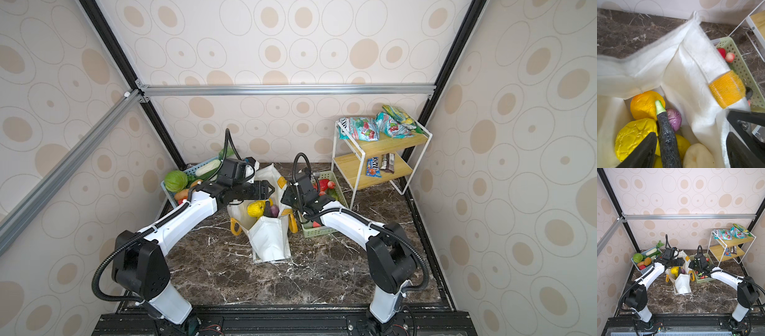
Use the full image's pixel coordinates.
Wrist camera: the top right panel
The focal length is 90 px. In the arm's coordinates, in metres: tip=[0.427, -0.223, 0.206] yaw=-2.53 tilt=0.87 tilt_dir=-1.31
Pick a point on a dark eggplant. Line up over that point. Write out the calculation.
Dark eggplant: pixel (666, 136)
Going straight down, the gripper lands at: (668, 128)
Error right in the image ≈ -0.003 m
Error up in the image ≈ -0.014 m
Image right, in the arm's axes = (cos(yaw), sin(yaw)) = (cos(-2.53), sin(-2.53)) = (-0.819, -0.574)
Image up, in the arm's axes = (-sin(yaw), cos(yaw)) = (0.574, -0.819)
Move = error right × image right + error up × image up = -0.003 × (-0.819, -0.574) + (-0.014) × (0.574, -0.819) = (-0.006, 0.013) m
Goal = tip + move = (0.427, -0.223) + (-0.006, 0.013) = (0.421, -0.210) m
Length of the move = √((-0.006)² + 0.013²) = 0.014 m
Lined up before the move (within 0.02 m)? 0.014 < 0.02, so yes
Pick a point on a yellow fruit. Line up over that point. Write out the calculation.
Yellow fruit: pixel (630, 138)
Going straight down, the gripper lands at: (668, 128)
Error right in the image ≈ -0.063 m
Error up in the image ≈ -0.010 m
Image right, in the arm's axes = (cos(yaw), sin(yaw)) = (cos(-2.53), sin(-2.53)) = (-0.819, -0.574)
Image up, in the arm's axes = (-sin(yaw), cos(yaw)) = (0.574, -0.819)
Move = error right × image right + error up × image up = -0.063 × (-0.819, -0.574) + (-0.010) × (0.574, -0.819) = (0.046, 0.044) m
Goal = tip + move = (0.427, -0.223) + (0.046, 0.044) = (0.473, -0.179) m
Length of the move = √(0.046² + 0.044²) = 0.064 m
Lined up before the move (within 0.02 m)? 0.064 ≥ 0.02, so no
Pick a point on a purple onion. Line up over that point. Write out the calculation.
Purple onion: pixel (675, 119)
Going straight down, the gripper lands at: (668, 128)
Error right in the image ≈ 0.016 m
Error up in the image ≈ 0.017 m
Image right, in the arm's axes = (cos(yaw), sin(yaw)) = (cos(-2.53), sin(-2.53)) = (-0.819, -0.574)
Image up, in the arm's axes = (-sin(yaw), cos(yaw)) = (0.574, -0.819)
Move = error right × image right + error up × image up = 0.016 × (-0.819, -0.574) + 0.017 × (0.574, -0.819) = (-0.003, -0.023) m
Goal = tip + move = (0.427, -0.223) + (-0.003, -0.023) = (0.424, -0.246) m
Length of the move = √((-0.003)² + (-0.023)²) = 0.023 m
Lined up before the move (within 0.02 m)? 0.023 ≥ 0.02, so no
